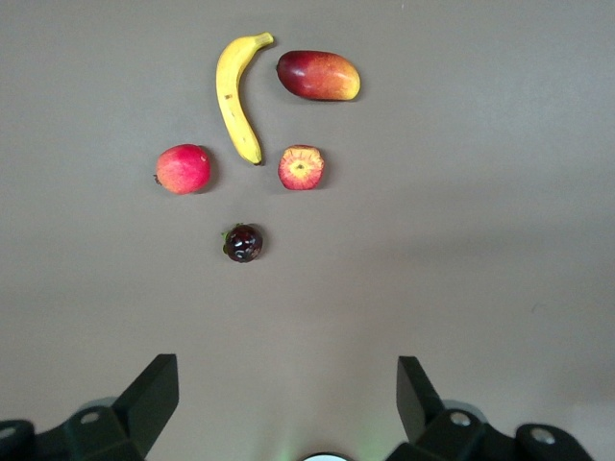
- To get the tool pointing straight at the dark round fruit, which way do I go and by how much? Measure in mm. No need to be exact.
- 93 millimetres left / 18 millimetres up.
- Along the gripper's forward direction, how far do the fingertips have left to the dark round fruit? Measure in mm. No need to be exact.
- 420 millimetres.
